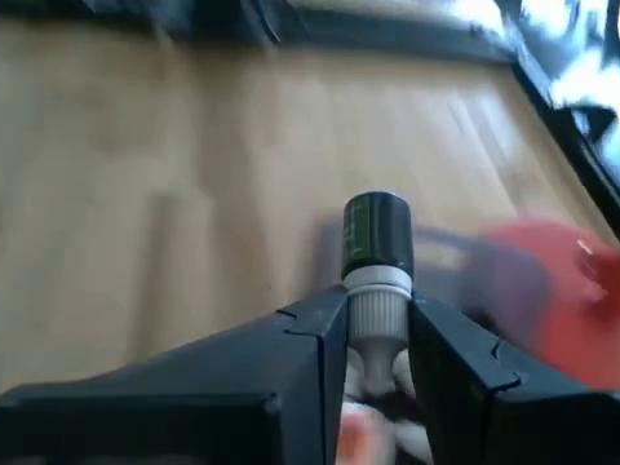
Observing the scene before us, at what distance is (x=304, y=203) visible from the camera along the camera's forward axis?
1.132ft

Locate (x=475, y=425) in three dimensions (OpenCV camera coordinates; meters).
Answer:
(0.025, 0.029, 0.062)

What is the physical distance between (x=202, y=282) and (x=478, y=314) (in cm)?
18.8

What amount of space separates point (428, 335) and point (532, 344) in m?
0.226

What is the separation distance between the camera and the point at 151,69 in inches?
16.76

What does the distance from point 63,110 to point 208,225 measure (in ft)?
0.572

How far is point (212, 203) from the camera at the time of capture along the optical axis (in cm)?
33.1

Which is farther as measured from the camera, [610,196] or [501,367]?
[610,196]

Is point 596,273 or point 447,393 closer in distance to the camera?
point 447,393

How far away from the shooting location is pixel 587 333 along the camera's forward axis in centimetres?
27.3

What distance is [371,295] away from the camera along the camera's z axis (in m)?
0.094

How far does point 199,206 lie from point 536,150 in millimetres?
358

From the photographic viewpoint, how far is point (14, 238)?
0.289 m

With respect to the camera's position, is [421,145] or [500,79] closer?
[421,145]

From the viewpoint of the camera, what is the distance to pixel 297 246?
31.8 centimetres

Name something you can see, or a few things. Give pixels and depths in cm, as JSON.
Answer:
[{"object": "white cap", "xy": [377, 314], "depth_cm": 9.1}]

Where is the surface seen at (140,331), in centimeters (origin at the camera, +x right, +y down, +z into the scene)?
(-10.3, 6.0, 26.2)

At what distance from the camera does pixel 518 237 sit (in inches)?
12.70
